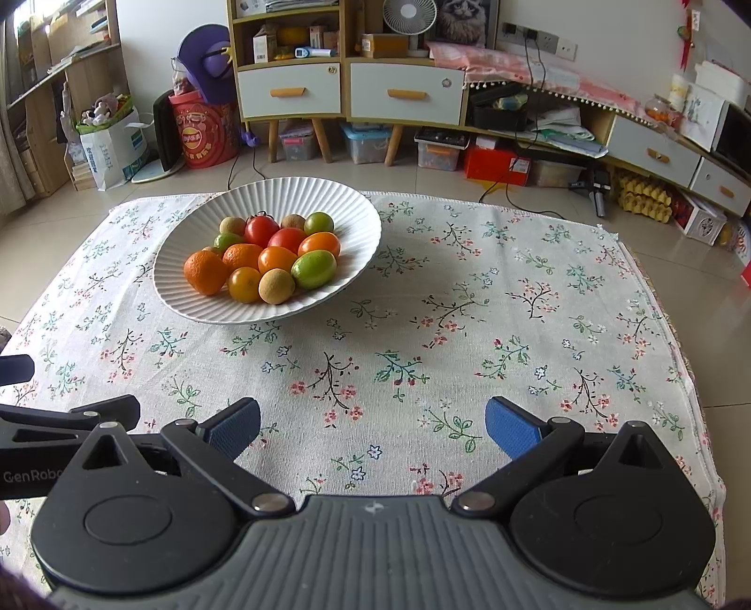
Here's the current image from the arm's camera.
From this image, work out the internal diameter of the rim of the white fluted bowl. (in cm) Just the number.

19.5

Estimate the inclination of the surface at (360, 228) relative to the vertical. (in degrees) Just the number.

60

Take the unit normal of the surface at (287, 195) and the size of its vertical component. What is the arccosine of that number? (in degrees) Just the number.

28

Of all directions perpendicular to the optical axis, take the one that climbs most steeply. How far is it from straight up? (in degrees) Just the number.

47

